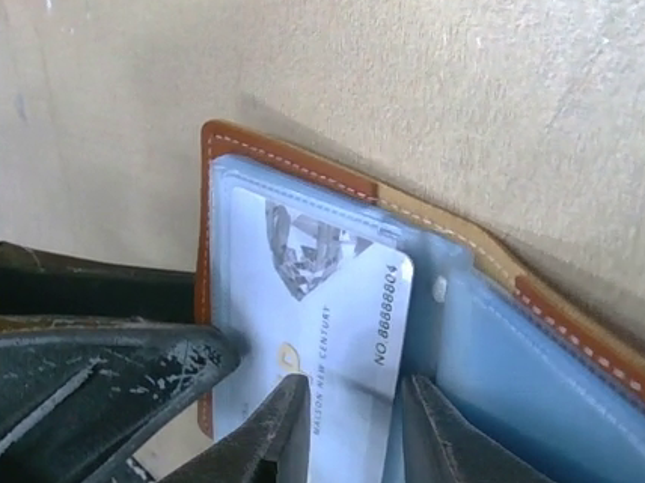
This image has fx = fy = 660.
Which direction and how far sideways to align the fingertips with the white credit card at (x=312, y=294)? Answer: left: 1.0cm
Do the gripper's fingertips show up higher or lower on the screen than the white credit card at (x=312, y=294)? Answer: lower
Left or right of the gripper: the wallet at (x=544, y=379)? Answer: right
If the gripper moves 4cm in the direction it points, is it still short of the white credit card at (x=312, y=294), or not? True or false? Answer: false
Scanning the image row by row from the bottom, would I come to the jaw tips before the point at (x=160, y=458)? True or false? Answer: false
